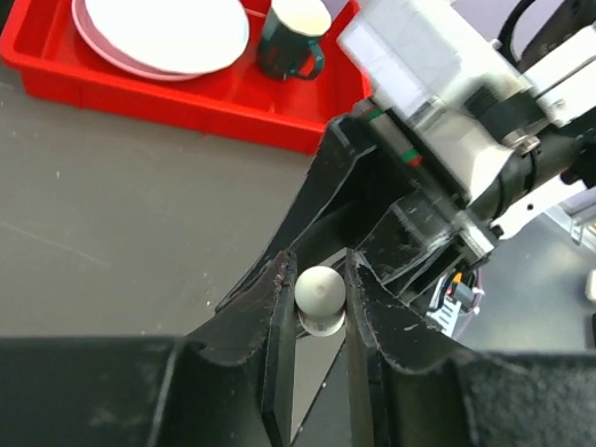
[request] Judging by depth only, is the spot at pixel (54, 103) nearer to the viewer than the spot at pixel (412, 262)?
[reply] No.
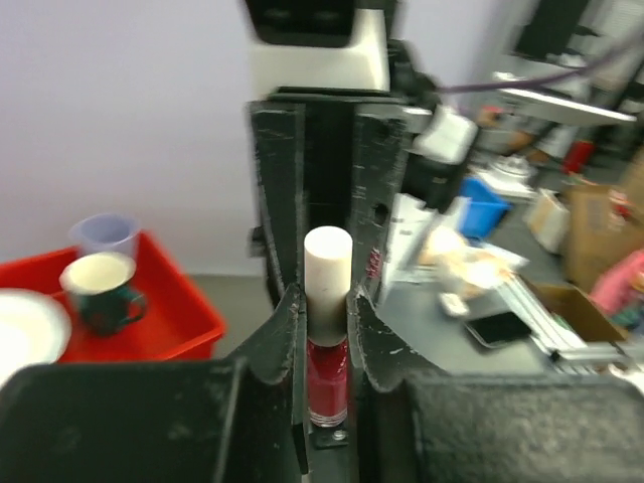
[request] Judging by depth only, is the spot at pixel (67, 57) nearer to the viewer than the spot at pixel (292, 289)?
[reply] No.
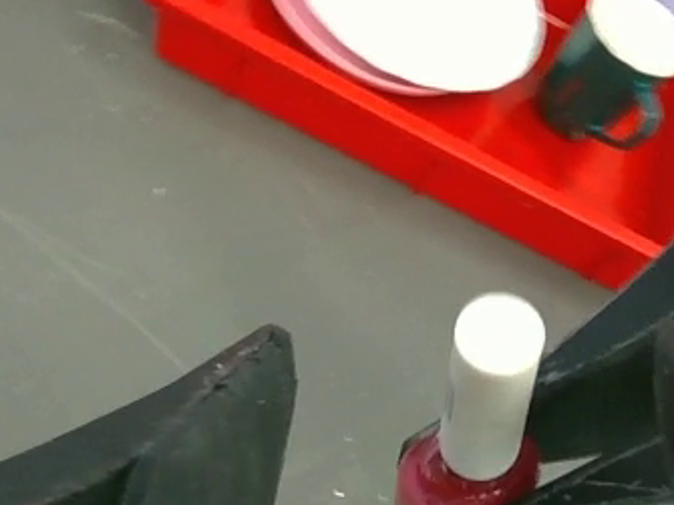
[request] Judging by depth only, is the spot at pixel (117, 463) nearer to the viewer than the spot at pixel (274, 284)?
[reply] Yes.
